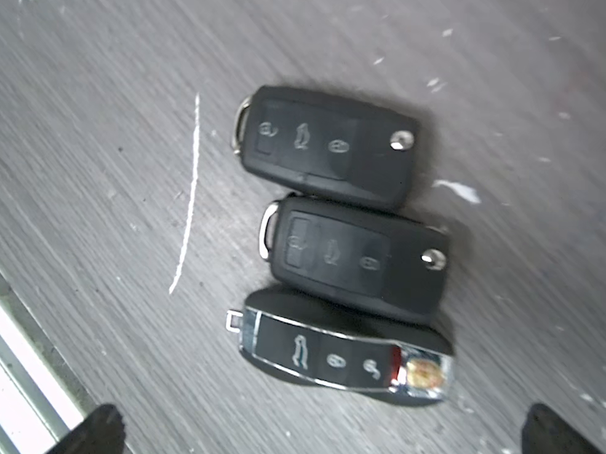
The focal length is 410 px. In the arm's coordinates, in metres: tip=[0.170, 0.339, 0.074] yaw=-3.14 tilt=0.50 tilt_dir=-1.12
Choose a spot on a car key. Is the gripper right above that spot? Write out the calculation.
Car key: pixel (309, 342)
Spot straight below the gripper: (367, 348)
Error right in the image ≈ -0.020 m
Error up in the image ≈ 0.000 m
Image right, in the arm's axes = (cos(yaw), sin(yaw)) = (cos(-3.14), sin(-3.14)) = (-1.000, -0.002)
Image up, in the arm's axes = (-sin(yaw), cos(yaw)) = (0.002, -1.000)
Move = error right * image right + error up * image up = -0.020 * (-1.000, -0.002) + 0.000 * (0.002, -1.000) = (0.020, 0.000) m
Target = tip + move = (0.170, 0.339) + (0.020, 0.000) = (0.190, 0.339) m
Length of the move = sqrt(0.020^2 + 0.000^2) = 0.02000 m
Lined up (within 0.02 m)? 0.02000 >= 0.02, so no
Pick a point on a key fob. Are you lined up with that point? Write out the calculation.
Key fob: pixel (325, 145)
Spot straight below the gripper: (367, 348)
Error right in the image ≈ -0.016 m
Error up in the image ≈ 0.063 m
Image right, in the arm's axes = (cos(yaw), sin(yaw)) = (cos(-3.14), sin(-3.14)) = (-1.000, -0.002)
Image up, in the arm's axes = (-sin(yaw), cos(yaw)) = (0.002, -1.000)
Move = error right * image right + error up * image up = -0.016 * (-1.000, -0.002) + 0.063 * (0.002, -1.000) = (0.016, -0.063) m
Target = tip + move = (0.170, 0.339) + (0.016, -0.063) = (0.186, 0.276) m
Length of the move = sqrt(0.016^2 + (-0.063)^2) = 0.065 m
Lined up (within 0.02 m)? 0.065 >= 0.02, so no
